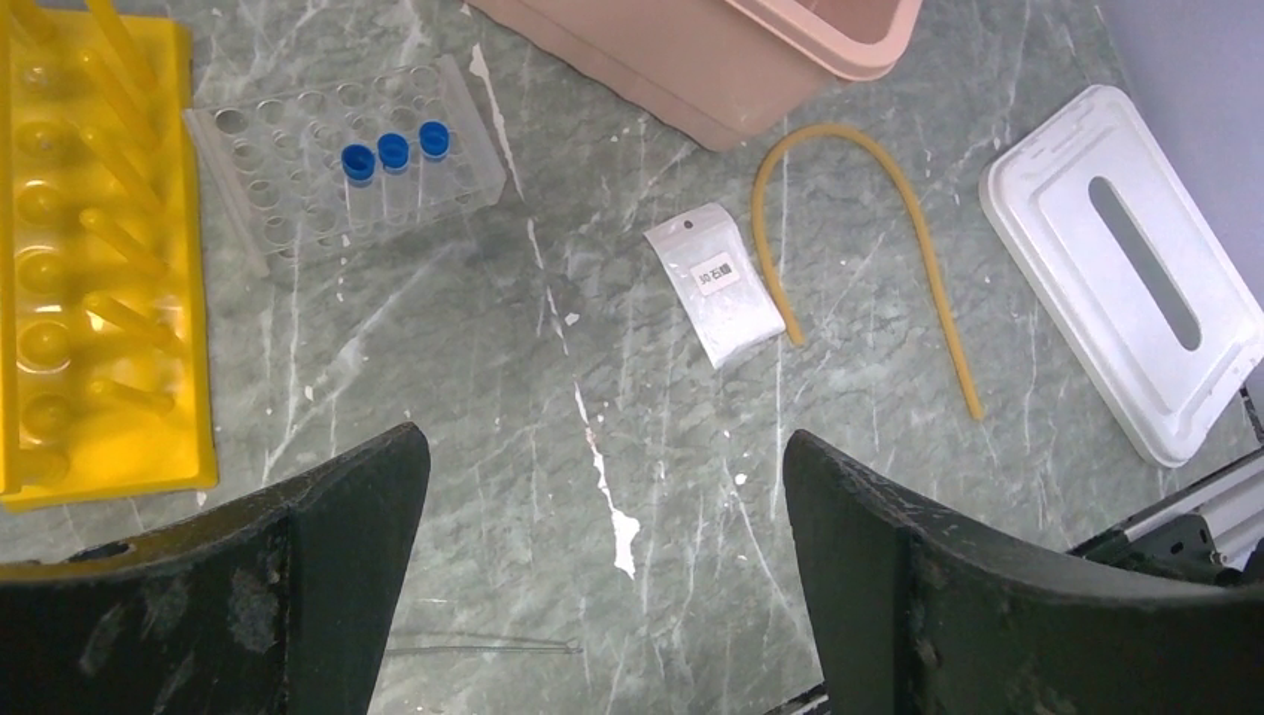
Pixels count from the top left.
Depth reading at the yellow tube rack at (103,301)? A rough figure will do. 24 centimetres
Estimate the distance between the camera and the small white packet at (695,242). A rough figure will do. 41 centimetres
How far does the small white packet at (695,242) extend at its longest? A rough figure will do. 9 centimetres
